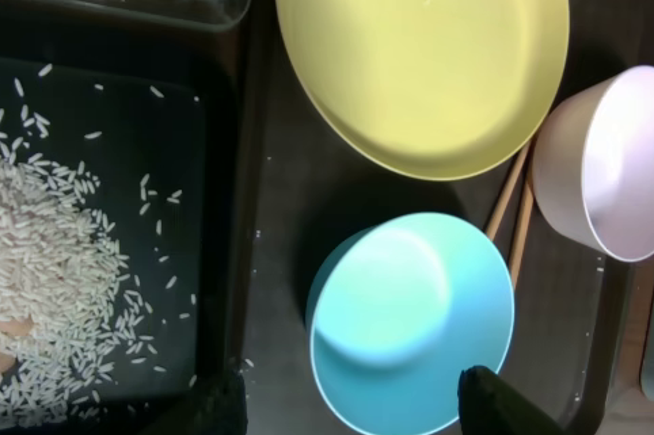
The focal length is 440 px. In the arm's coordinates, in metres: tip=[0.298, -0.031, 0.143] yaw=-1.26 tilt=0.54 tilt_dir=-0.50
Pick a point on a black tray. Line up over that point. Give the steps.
Black tray: at (185, 152)
Where the gripper would land: (236, 272)
Offset right in the image ≈ -0.024 m
Offset up in the image ≈ 0.060 m
Image right, in the arm's axes = (cos(yaw), sin(yaw)) = (cos(-1.26), sin(-1.26)) = (0.306, -0.952)
Image up, in the arm's axes = (-sin(yaw), cos(yaw)) = (0.952, 0.306)
Move = offset right × image right + offset up × image up = -0.024 × (0.306, -0.952) + 0.060 × (0.952, 0.306) = (0.050, 0.041) m
Goal = tip + move = (0.298, -0.031) + (0.050, 0.041) = (0.348, 0.010) m
Length of the move = √(0.050² + 0.041²) = 0.065 m
Already lined up (within 0.02 m)? 0.065 ≥ 0.02, so no
